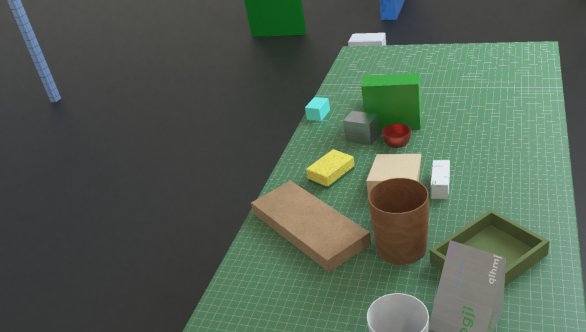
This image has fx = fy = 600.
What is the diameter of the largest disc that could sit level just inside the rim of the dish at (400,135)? 2.2 in
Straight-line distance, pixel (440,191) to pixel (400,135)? 9.2 in
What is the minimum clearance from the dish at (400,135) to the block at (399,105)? 0.6 in
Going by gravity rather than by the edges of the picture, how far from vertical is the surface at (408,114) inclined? 0 deg
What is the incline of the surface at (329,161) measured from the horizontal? 0 deg
